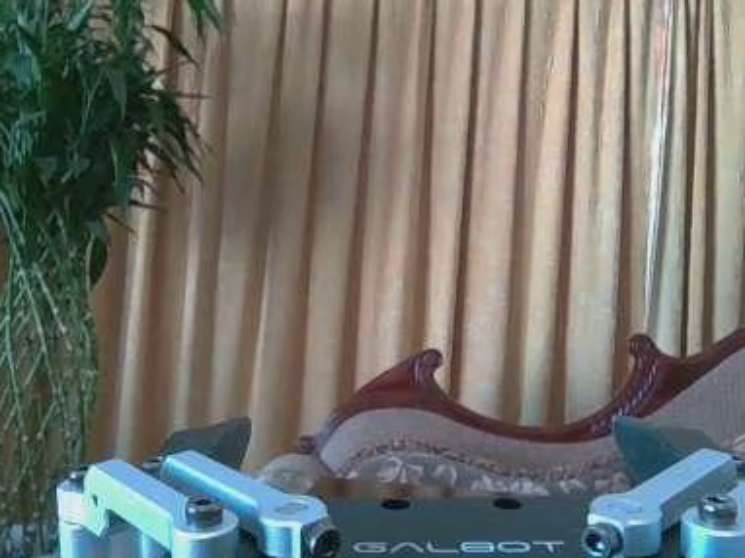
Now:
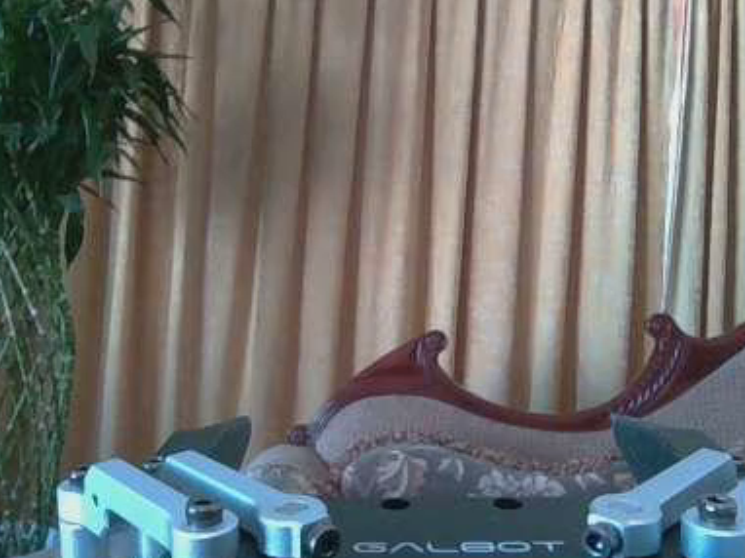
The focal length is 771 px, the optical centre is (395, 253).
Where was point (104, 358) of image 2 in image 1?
[121, 374]
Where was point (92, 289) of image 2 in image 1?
[111, 309]
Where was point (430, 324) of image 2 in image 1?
[427, 343]
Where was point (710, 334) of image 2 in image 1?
[690, 352]
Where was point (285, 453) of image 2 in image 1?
[293, 461]
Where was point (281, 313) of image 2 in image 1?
[288, 332]
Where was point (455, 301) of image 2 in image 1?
[451, 321]
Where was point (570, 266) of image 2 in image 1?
[559, 289]
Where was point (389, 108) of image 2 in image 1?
[389, 141]
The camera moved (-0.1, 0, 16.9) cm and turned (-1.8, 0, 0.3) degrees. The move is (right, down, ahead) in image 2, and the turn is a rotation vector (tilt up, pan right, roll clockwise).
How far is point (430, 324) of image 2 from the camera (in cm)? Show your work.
In image 1: (427, 343)
Lens distortion: small
Without the rotation = (427, 343) rotated by (1.8, 0, -0.3) degrees = (427, 318)
Disparity in y = 318 - 324 = -6 px, too small to triangulate
Estimated depth ~ 245.8 cm
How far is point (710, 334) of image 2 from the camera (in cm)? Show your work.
In image 1: (690, 352)
Lens distortion: small
Without the rotation = (690, 352) rotated by (1.8, 0, -0.3) degrees = (689, 326)
Disparity in x = 689 - 710 = -21 px
Pixels from centre = 689 - 395 = 294 px
Depth = (focal length * move right - pixels from centre * move ahead) / disparity = (771 * (-0.1) - 294 * 16.9) / (-21) = (-77.1 - 4968.6) / (-21) = -5045.7 / (-21) = 240.3 cm
